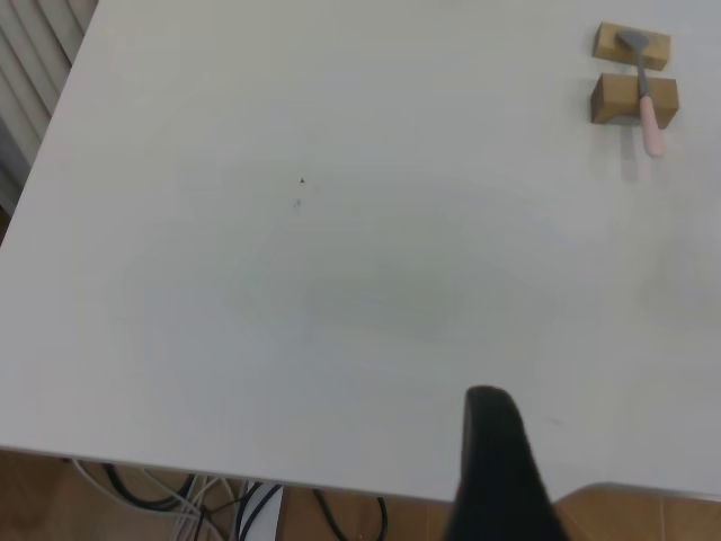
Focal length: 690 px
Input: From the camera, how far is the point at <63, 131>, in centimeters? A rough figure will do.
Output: Close to 58 centimeters.
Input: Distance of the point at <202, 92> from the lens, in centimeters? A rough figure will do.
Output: 60 centimeters or so.
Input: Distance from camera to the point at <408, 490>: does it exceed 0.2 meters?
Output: yes
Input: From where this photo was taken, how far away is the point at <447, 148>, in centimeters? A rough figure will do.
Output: 58 centimeters from the camera.
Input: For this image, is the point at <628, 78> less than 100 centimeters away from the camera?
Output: yes
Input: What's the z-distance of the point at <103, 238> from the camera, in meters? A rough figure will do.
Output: Looks like 0.54 meters.
